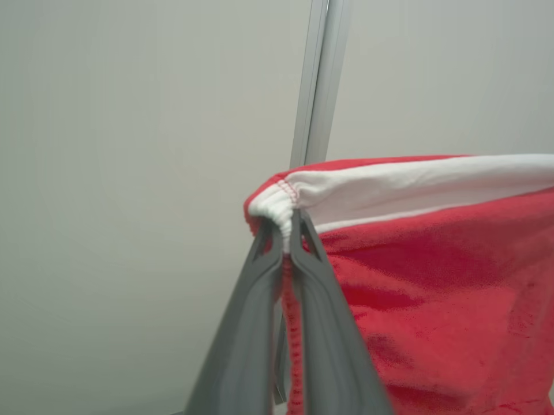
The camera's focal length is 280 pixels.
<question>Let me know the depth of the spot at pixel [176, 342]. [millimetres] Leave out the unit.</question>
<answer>528</answer>
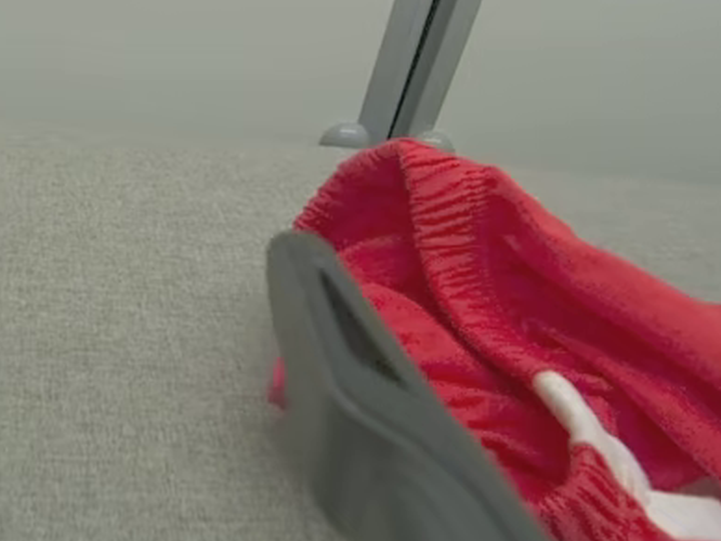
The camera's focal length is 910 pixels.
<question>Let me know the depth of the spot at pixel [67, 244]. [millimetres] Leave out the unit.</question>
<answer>302</answer>
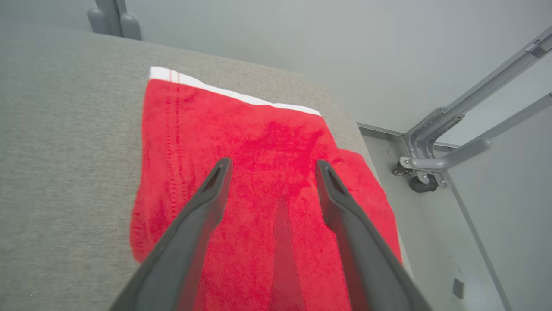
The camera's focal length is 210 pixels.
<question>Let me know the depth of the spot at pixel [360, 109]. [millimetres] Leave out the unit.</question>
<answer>772</answer>
